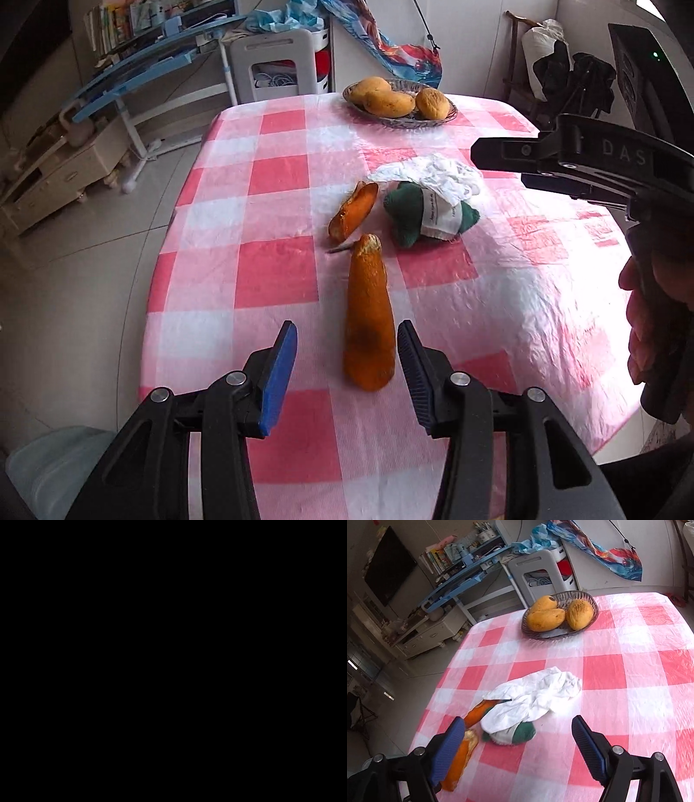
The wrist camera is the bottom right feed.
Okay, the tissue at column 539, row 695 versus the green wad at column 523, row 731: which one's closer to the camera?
the green wad
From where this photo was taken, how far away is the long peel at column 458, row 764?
6.1 inches
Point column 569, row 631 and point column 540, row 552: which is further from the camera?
point column 540, row 552
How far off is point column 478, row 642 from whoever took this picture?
14.1 inches
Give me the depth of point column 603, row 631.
8.8 inches
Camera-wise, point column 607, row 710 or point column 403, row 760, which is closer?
point column 403, row 760
